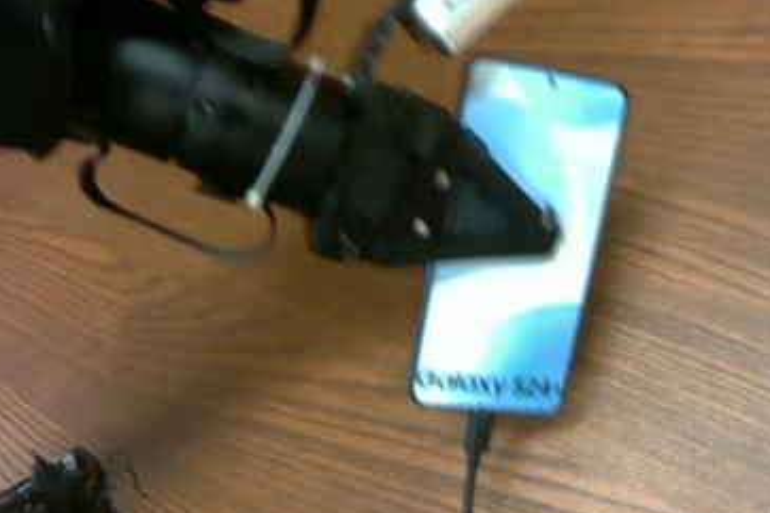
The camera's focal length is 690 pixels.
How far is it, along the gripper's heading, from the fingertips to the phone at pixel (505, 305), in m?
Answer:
approximately 0.189 m
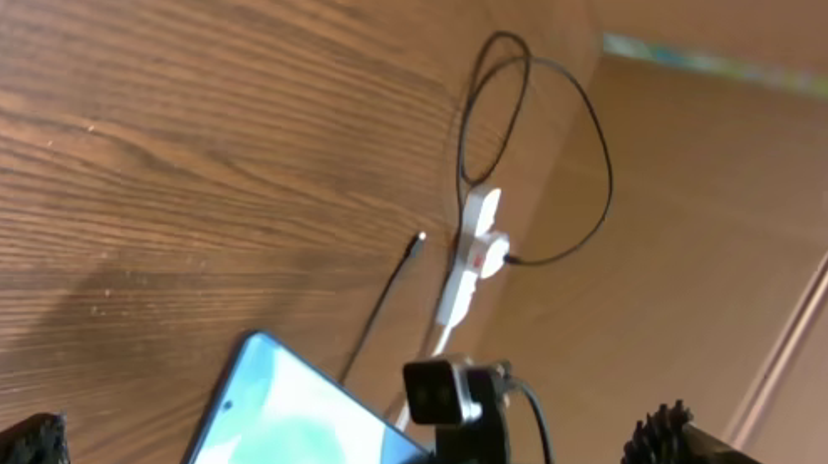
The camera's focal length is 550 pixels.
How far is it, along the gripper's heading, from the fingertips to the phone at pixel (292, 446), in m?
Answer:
approximately 0.109 m
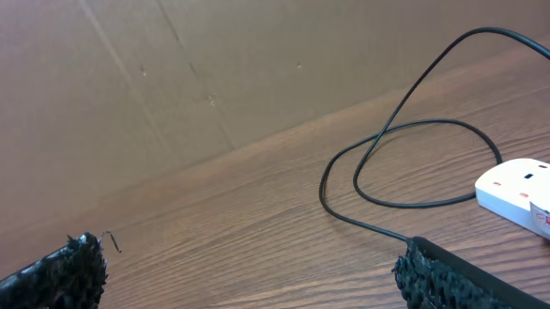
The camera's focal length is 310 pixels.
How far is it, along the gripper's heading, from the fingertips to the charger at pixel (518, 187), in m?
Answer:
approximately 0.153 m
